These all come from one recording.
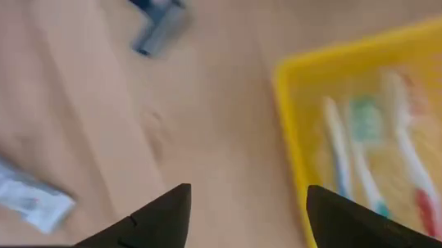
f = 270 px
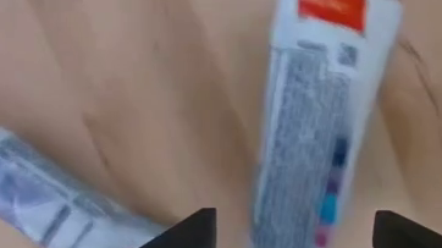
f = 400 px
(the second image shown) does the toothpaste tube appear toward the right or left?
Right.
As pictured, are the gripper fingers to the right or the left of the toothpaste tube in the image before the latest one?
Right.
